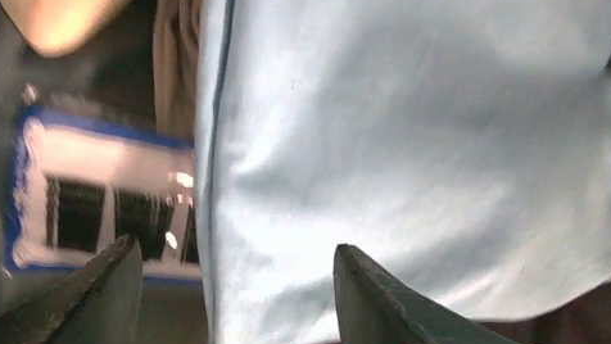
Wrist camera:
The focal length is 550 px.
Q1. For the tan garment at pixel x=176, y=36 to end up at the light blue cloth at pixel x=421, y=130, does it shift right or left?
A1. right

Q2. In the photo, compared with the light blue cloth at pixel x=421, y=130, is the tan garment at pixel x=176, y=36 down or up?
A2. up

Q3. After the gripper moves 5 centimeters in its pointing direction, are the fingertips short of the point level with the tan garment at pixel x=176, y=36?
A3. Yes.

